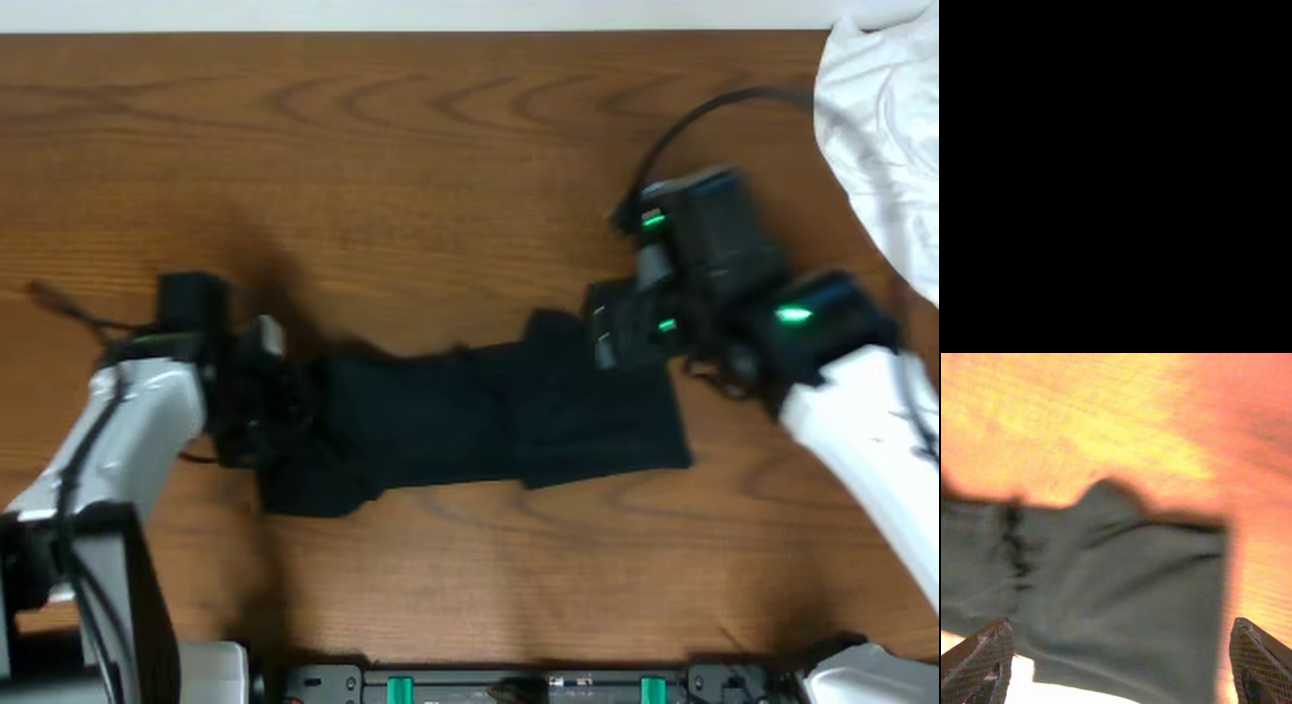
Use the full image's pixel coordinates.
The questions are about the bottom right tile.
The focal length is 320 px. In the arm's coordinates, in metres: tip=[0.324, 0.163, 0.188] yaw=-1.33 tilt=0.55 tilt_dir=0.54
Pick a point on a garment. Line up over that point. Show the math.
Garment: pixel (1104, 587)
Going straight down, the gripper lands at: (1159, 586)
Offset right in the image ≈ -0.052 m
Offset up in the image ≈ -0.003 m
Image right, in the arm's axes = (cos(yaw), sin(yaw)) = (cos(-1.33), sin(-1.33)) = (0.238, -0.971)
Image up, in the arm's axes = (-sin(yaw), cos(yaw)) = (0.971, 0.238)
Move = offset right * image right + offset up * image up = -0.052 * (0.238, -0.971) + (-0.003) * (0.971, 0.238) = (-0.015, 0.050) m
Goal = tip + move = (0.324, 0.163) + (-0.015, 0.050) = (0.309, 0.213) m
Length of the move = sqrt((-0.015)^2 + 0.050^2) = 0.052 m
Lined up before the move (within 0.02 m)? 0.052 >= 0.02, so no
